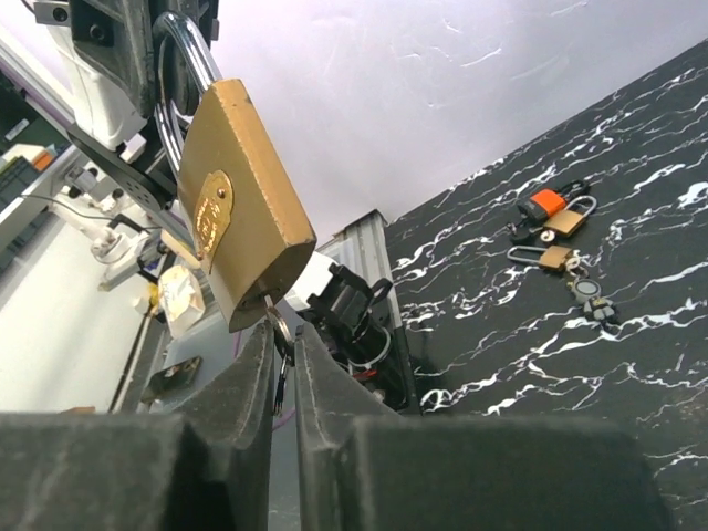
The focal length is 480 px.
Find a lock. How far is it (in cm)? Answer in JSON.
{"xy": [565, 221], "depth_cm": 57.8}
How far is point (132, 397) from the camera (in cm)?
261.3
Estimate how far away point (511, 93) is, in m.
0.73
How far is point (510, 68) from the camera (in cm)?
71.3
